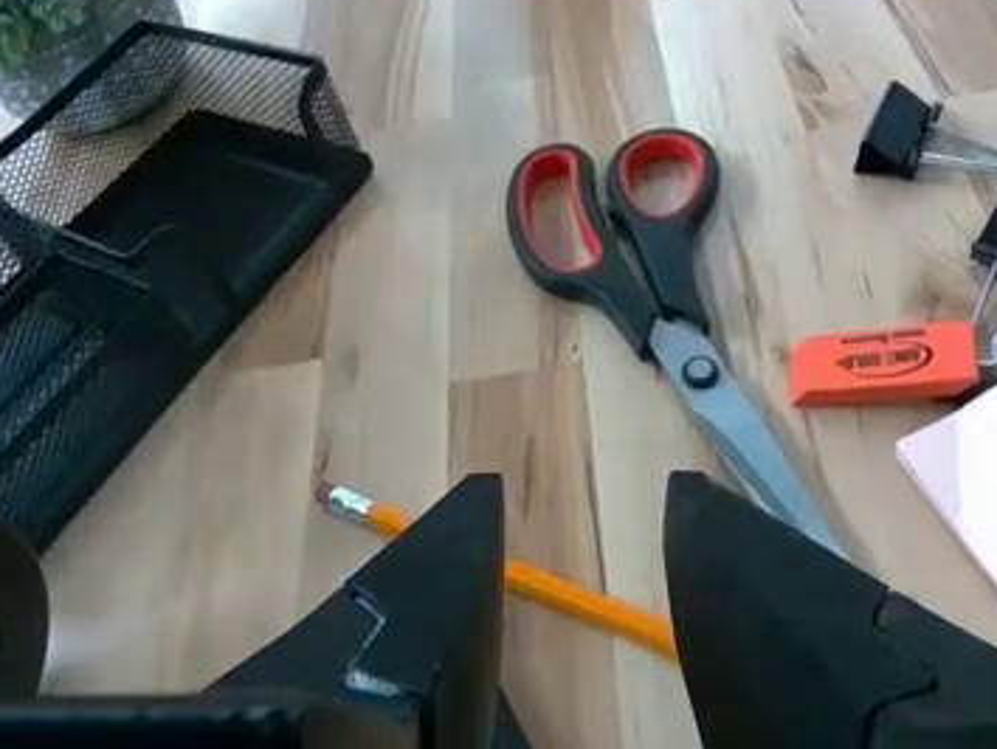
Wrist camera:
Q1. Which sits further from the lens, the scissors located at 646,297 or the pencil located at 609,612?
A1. The scissors

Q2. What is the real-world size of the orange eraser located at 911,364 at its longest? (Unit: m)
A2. Roughly 0.047 m

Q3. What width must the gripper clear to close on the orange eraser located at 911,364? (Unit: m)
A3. Roughly 0.020 m

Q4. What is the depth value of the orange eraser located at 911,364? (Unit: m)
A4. Roughly 0.247 m

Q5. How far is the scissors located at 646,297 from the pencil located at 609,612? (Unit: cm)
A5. Roughly 10.0 cm

